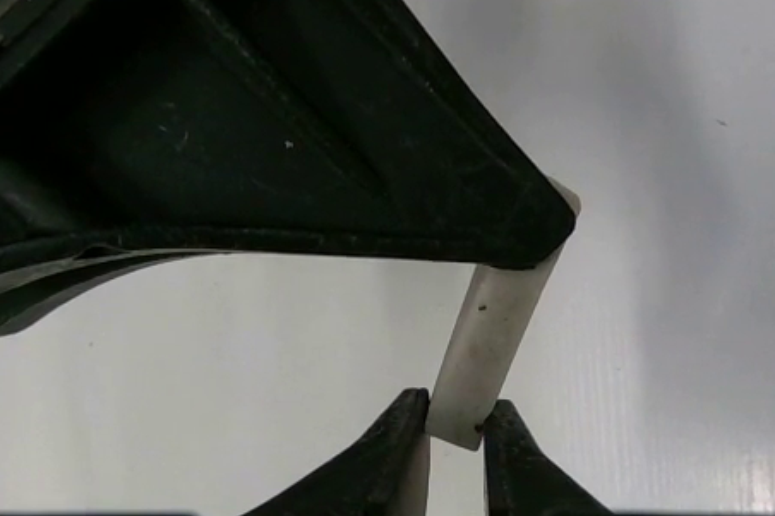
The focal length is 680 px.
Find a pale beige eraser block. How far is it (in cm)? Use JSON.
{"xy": [487, 348], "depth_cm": 13.3}
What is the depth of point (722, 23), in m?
0.28
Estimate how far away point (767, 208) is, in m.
0.28
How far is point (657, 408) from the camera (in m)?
0.30
